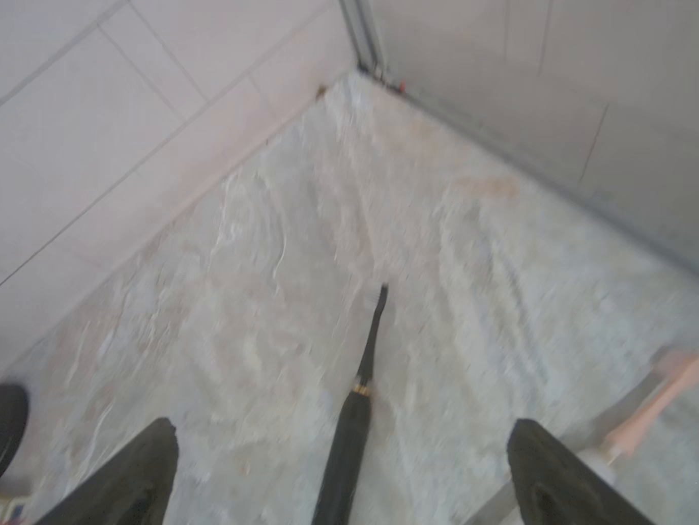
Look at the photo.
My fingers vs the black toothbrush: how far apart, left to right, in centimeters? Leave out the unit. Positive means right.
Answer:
-0.4
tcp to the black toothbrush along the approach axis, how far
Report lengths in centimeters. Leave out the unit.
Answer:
7.8
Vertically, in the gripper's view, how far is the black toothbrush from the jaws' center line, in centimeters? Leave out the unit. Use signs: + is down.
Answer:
16.1
